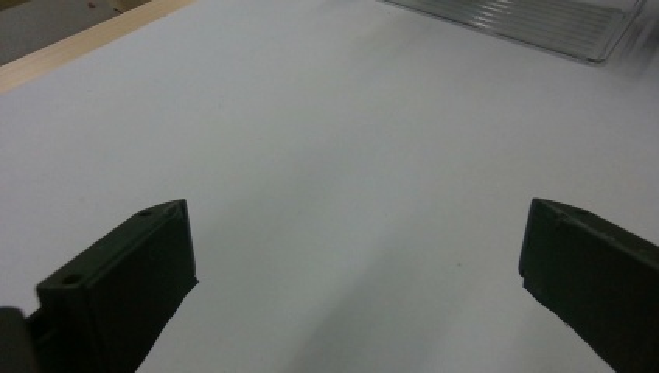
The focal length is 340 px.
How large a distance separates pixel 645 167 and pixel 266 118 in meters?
0.242

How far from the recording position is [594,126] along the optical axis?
224 mm

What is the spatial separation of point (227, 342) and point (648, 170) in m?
0.256

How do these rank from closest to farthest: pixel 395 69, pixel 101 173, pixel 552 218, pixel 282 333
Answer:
pixel 552 218 → pixel 282 333 → pixel 101 173 → pixel 395 69

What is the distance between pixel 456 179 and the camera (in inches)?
7.95

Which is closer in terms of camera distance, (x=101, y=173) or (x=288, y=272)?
(x=288, y=272)

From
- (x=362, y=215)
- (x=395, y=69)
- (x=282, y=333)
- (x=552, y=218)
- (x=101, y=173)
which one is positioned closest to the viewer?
(x=552, y=218)

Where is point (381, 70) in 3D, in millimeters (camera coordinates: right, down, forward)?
(43, -93, 270)

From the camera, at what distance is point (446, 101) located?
245 millimetres

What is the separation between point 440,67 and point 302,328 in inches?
8.81

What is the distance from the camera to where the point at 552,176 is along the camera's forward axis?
0.659 ft

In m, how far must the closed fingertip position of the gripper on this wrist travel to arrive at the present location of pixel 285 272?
0.076

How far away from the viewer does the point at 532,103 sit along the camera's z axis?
0.241 metres

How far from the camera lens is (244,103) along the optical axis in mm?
252

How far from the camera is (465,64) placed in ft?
0.889

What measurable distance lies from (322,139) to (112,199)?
0.135m

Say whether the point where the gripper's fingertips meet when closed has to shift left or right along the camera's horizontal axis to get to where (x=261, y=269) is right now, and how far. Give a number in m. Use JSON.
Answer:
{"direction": "left", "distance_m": 0.044}

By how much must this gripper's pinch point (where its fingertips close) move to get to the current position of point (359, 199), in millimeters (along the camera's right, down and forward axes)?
(8, 1, 83)

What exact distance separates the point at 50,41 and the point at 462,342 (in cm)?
220.7

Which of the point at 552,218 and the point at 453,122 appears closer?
the point at 552,218

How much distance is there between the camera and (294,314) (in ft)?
0.517

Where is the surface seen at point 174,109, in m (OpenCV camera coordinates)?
(-0.115, -0.057, 0.251)

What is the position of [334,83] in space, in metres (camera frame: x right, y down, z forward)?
(0.006, -0.080, 0.262)

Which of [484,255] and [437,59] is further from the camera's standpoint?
[437,59]

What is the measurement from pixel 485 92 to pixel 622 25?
15.8 centimetres

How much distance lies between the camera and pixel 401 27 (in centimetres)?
30.9

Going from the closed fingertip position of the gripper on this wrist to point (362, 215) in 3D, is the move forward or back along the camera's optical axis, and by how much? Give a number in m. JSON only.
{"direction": "forward", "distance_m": 0.077}
